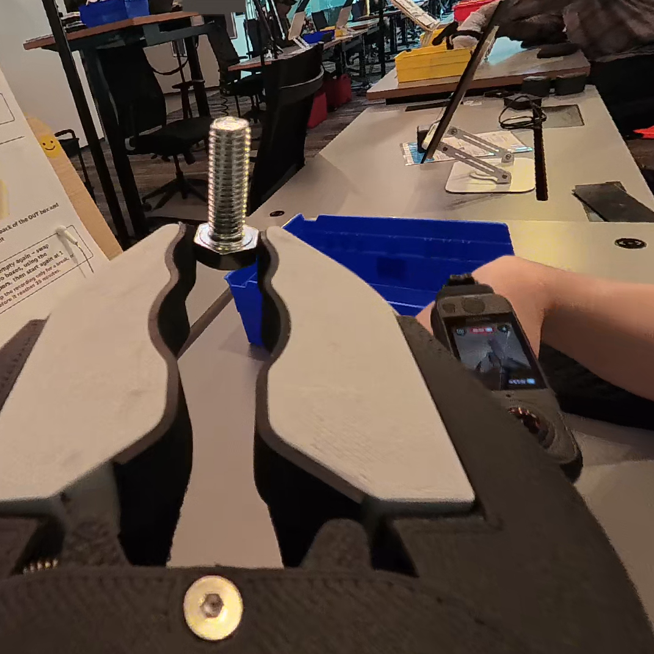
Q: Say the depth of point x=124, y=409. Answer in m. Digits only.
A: 0.07
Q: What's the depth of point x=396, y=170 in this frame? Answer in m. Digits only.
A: 1.28
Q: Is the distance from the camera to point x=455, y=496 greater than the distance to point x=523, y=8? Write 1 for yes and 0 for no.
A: 0
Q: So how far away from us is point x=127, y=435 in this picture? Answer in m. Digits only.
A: 0.07
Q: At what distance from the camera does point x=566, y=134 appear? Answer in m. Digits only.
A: 1.37
